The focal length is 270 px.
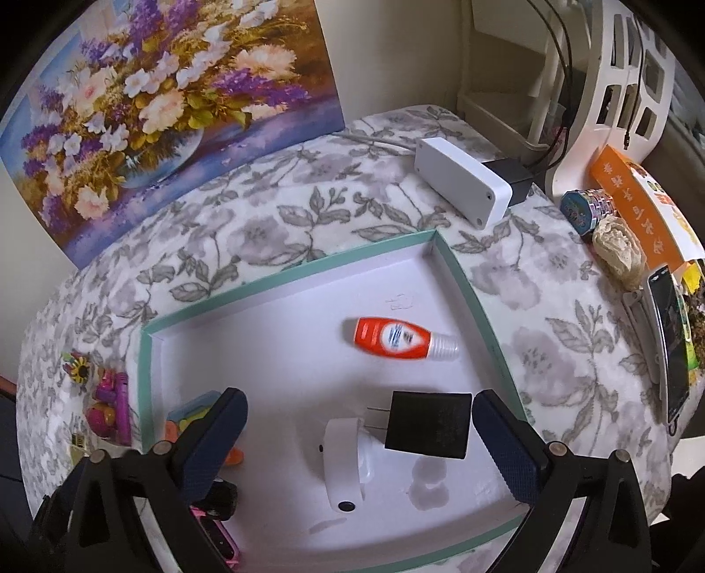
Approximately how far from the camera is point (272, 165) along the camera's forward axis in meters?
0.320

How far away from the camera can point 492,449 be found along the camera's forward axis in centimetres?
8.3

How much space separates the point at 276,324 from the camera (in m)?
0.216

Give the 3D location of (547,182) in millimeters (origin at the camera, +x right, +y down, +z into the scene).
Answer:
(238, -160, 248)

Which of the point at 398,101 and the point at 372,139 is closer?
the point at 372,139

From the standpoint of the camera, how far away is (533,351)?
182 mm

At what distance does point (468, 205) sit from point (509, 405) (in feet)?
0.598

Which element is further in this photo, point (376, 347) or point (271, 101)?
point (271, 101)

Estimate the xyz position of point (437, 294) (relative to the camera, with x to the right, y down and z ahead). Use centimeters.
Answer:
(6.4, -1.3, 21.1)

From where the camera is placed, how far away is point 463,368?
183mm

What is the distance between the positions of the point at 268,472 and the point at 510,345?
208 millimetres

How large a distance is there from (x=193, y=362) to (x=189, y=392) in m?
0.028

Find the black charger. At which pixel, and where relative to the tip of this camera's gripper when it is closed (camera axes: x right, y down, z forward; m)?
(425, 423), offset (0.039, 0.030, 0.017)

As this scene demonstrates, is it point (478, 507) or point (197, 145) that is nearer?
point (478, 507)

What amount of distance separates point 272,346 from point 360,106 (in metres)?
0.405

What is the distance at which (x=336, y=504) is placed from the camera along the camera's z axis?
121mm

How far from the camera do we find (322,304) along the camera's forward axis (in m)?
0.219

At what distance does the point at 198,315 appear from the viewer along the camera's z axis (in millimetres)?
213
